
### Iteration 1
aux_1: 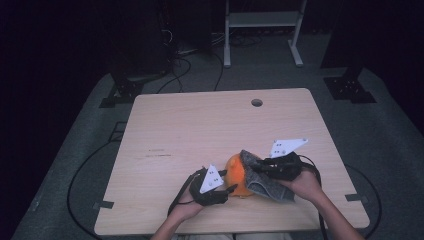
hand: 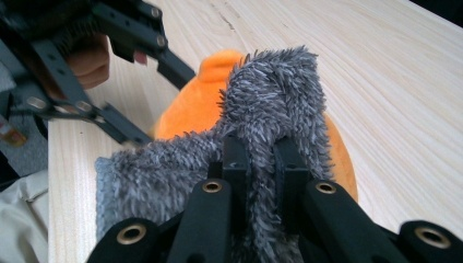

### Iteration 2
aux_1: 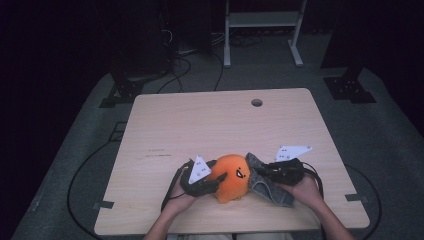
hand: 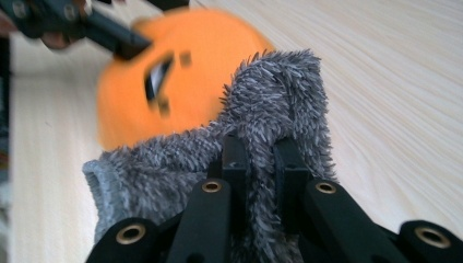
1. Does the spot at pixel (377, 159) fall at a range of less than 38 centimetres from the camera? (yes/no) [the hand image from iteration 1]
Yes.
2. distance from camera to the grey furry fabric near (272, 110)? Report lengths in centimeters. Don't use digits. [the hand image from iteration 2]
Nine centimetres.
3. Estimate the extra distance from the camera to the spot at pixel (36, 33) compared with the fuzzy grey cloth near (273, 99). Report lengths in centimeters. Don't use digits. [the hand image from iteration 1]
Five centimetres.
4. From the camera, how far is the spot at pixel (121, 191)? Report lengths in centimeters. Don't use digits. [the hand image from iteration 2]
Nine centimetres.
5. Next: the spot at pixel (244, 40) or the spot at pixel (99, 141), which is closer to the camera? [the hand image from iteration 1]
The spot at pixel (99, 141).
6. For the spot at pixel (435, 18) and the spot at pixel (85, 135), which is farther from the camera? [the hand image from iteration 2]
The spot at pixel (435, 18).
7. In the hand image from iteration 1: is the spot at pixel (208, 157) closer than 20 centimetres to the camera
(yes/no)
Yes.
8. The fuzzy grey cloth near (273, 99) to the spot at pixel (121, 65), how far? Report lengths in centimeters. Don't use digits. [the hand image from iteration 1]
Twenty-nine centimetres.
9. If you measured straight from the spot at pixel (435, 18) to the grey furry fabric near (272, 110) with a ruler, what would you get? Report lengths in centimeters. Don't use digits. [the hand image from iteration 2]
Thirty-seven centimetres.
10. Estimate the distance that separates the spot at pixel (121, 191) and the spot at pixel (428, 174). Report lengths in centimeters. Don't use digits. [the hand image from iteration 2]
Twenty-one centimetres.
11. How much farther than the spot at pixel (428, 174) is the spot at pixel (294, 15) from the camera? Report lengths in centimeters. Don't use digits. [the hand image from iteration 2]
Sixteen centimetres.
